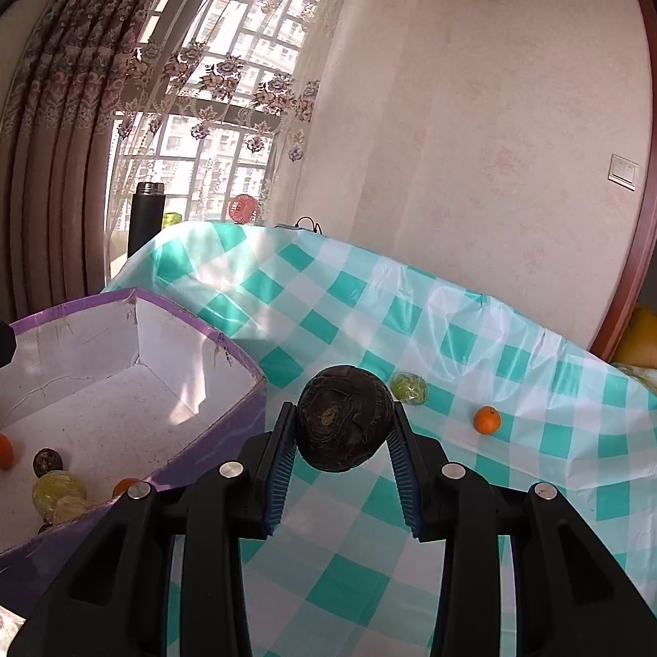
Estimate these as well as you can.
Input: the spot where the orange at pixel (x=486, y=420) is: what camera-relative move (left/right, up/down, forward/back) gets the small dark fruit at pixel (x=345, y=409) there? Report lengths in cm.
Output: Right by 21.6 centimeters / down by 10.3 centimeters / forward by 31.4 centimeters.
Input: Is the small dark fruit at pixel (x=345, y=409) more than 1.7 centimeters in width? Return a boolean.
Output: True
